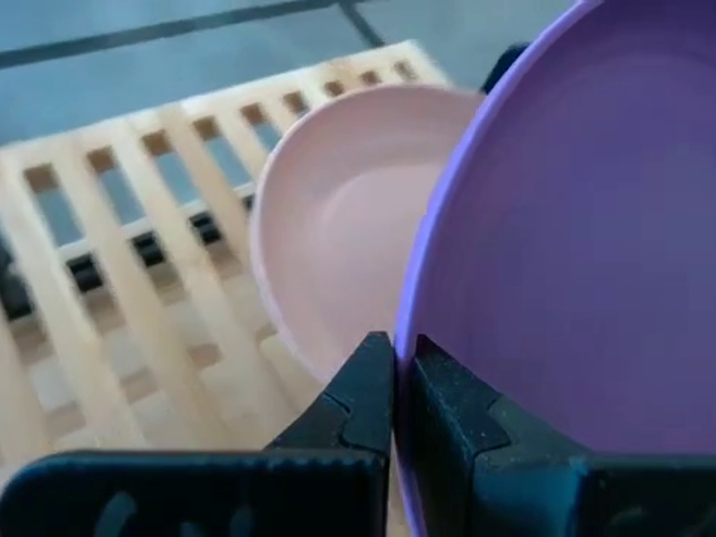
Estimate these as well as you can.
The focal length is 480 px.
<question>Which is closer to where the photo was taken from, the spot at (648,223) or the spot at (515,421)?</question>
<answer>spot at (515,421)</answer>
<question>Please tell me whether the spot at (704,319) or the spot at (399,437) is farther from the camera.</question>
<answer>spot at (704,319)</answer>
<question>The spot at (664,376) is it farther from camera than the spot at (404,416)? Return a boolean.</question>
<answer>True</answer>
<question>Let me know the depth of the spot at (457,239). Give it in inches. Digits only.</question>
<answer>4.4</answer>
